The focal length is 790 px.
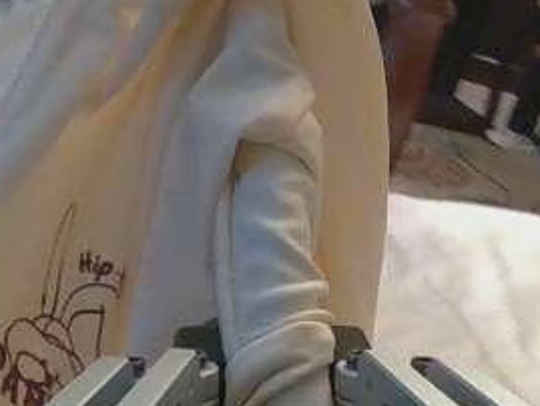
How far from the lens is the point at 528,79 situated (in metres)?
3.961

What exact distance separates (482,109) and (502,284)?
3509 millimetres

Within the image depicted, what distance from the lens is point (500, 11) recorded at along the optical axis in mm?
3831

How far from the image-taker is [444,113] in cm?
394.7

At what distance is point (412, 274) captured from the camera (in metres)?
0.783

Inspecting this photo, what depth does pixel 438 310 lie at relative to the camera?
2.404 feet

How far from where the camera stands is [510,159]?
380.4 centimetres

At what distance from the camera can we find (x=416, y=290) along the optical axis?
75.6 cm

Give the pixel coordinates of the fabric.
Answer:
(195, 199)

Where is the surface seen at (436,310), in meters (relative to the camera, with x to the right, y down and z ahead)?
(0.151, 0.097, 0.731)

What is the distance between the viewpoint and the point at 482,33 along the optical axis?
12.941 feet

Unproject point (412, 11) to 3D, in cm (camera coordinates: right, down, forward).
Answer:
(19.5, -26.4, 107.8)
